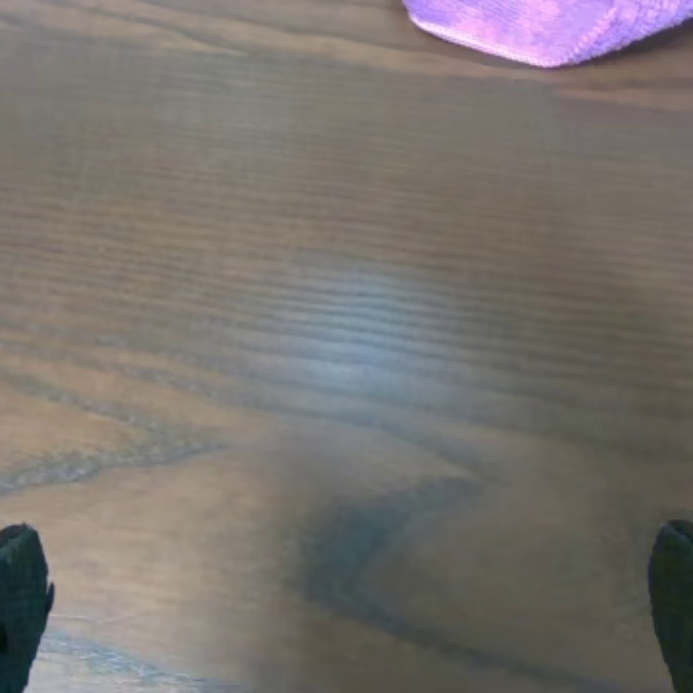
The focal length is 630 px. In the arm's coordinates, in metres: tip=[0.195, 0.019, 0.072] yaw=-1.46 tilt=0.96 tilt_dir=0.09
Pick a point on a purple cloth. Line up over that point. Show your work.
Purple cloth: pixel (543, 31)
Spot straight below the gripper: (329, 632)
Offset right in the image ≈ 0.090 m
Offset up in the image ≈ 0.242 m
Image right, in the arm's axes = (cos(yaw), sin(yaw)) = (cos(-1.46), sin(-1.46)) = (0.111, -0.994)
Image up, in the arm's axes = (-sin(yaw), cos(yaw)) = (0.994, 0.111)
Move = offset right × image right + offset up × image up = 0.090 × (0.111, -0.994) + 0.242 × (0.994, 0.111) = (0.251, -0.063) m
Goal = tip + move = (0.195, 0.019) + (0.251, -0.063) = (0.446, -0.044) m
Length of the move = √(0.251² + (-0.063)²) = 0.259 m
Lined up to begin with (within 0.02 m)? 0.259 ≥ 0.02, so no
